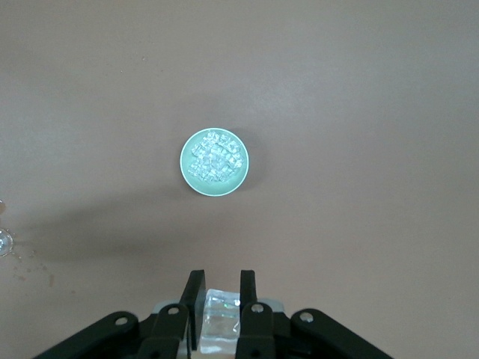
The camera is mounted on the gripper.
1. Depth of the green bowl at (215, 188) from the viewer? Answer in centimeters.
I'd estimate 59.7 cm.
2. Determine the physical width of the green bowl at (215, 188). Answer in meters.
Around 0.135 m, I'd say.
